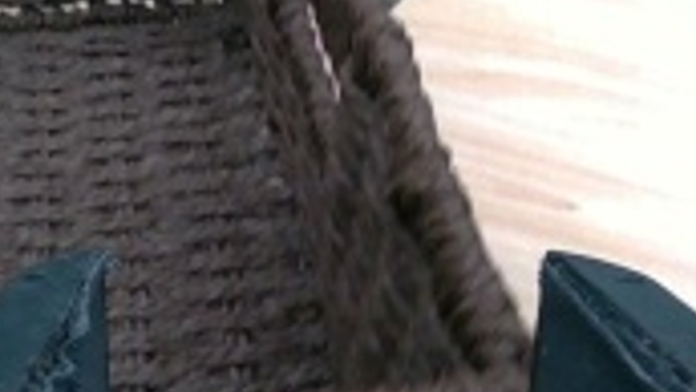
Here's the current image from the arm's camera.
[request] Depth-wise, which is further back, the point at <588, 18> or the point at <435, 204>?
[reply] The point at <588, 18>
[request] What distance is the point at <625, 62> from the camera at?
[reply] Approx. 380 millimetres
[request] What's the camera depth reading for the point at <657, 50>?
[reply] Approx. 387 millimetres
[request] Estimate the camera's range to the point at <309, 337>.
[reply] Approx. 267 millimetres
